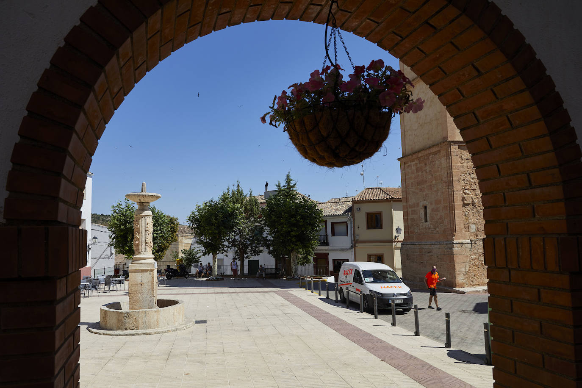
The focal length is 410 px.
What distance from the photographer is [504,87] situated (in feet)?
8.72

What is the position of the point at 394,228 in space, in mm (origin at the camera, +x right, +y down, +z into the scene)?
(9246, 3095, 37062)

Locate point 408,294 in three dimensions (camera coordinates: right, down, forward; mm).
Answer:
(4020, 3441, 14141)

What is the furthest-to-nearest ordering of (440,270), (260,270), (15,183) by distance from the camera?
(260,270) > (440,270) > (15,183)

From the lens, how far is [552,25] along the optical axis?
8.74 feet

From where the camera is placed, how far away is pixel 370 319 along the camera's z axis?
1243 cm

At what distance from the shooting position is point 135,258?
11.8 m

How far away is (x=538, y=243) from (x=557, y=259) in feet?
0.52

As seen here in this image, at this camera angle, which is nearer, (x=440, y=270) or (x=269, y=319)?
(x=269, y=319)

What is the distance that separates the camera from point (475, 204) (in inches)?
803

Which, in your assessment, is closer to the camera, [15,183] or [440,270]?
[15,183]

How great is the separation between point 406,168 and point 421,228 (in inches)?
140

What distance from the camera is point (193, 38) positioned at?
2.71 metres

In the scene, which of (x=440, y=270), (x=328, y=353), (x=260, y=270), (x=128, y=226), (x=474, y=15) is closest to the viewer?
(x=474, y=15)

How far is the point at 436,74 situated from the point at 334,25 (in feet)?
2.73

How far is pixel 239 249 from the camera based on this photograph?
116ft

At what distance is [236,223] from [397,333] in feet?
79.2

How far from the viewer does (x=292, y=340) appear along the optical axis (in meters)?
9.57

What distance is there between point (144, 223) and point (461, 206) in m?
14.8

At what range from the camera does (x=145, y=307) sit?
11.5m

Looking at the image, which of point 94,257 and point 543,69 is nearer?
point 543,69

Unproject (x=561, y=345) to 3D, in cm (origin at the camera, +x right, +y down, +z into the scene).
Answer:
(161, 90, 245)

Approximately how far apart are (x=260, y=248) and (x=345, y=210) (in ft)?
30.5
